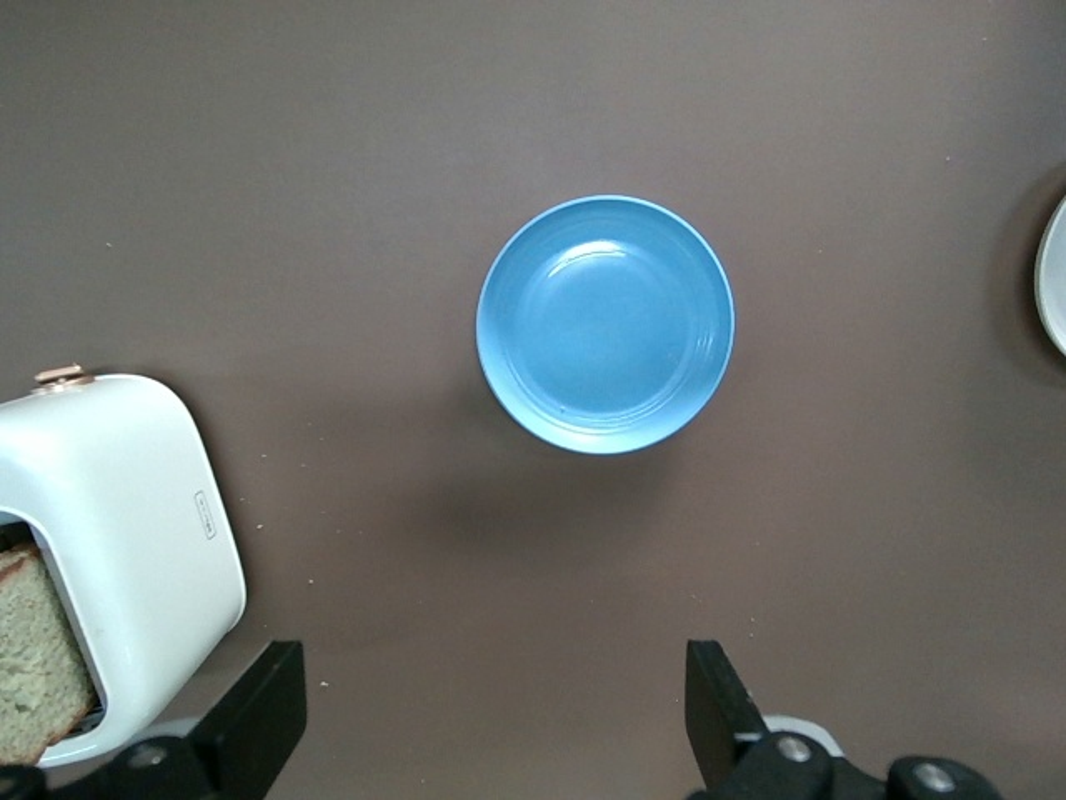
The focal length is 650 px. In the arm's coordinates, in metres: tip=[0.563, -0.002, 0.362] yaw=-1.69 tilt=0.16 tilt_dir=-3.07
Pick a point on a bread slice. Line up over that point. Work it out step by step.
Bread slice: at (39, 654)
Spot straight below the gripper: (511, 374)
Offset right in the picture: about -0.274 m
Offset up in the picture: about -0.123 m
Picture right, in the arm's axes = (cos(yaw), sin(yaw)) = (cos(-1.69), sin(-1.69)) = (-0.119, -0.993)
Picture up, in the arm's axes = (-sin(yaw), cos(yaw)) = (0.993, -0.119)
Move = offset right * picture right + offset up * picture up = -0.274 * (-0.119, -0.993) + (-0.123) * (0.993, -0.119) = (-0.090, 0.287) m
Target = tip + move = (0.563, -0.002) + (-0.090, 0.287) = (0.473, 0.285) m
Distance to move = sqrt((-0.090)^2 + 0.287^2) = 0.301 m
Lined up already (within 0.02 m)? 0.301 >= 0.02, so no
